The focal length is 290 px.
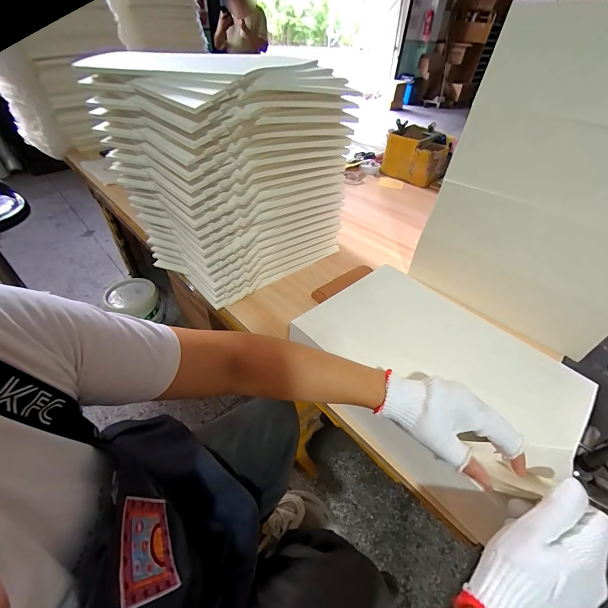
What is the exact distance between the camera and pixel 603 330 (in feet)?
1.693

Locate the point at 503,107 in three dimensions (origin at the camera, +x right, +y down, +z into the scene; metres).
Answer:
(0.327, -0.322, 0.478)

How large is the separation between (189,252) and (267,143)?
28.4 cm

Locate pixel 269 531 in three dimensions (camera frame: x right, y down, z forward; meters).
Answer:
(-0.086, 0.569, 0.729)

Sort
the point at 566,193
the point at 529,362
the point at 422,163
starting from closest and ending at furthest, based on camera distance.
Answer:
the point at 529,362 → the point at 566,193 → the point at 422,163

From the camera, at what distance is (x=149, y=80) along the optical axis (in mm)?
384

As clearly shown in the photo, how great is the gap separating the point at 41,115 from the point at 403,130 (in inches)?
57.83

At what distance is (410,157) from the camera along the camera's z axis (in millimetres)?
1158

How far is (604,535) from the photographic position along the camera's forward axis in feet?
0.796

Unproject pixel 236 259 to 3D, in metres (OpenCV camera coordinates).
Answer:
(-0.132, -0.087, 0.572)

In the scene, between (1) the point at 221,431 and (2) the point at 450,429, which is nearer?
(2) the point at 450,429

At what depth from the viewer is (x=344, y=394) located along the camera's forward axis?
14.06 inches

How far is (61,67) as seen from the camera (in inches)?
41.12

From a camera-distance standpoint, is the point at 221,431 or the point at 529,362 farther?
the point at 221,431

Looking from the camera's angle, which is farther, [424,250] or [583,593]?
[424,250]

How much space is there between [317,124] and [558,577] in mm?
635

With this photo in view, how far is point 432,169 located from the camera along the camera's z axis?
3.683 ft

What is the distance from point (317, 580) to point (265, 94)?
690 mm

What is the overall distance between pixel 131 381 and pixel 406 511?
121.1 centimetres

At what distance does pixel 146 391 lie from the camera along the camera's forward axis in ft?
0.932

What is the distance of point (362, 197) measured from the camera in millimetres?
1099

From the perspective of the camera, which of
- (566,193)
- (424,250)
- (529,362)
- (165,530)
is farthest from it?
(424,250)

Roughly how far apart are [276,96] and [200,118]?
144 mm
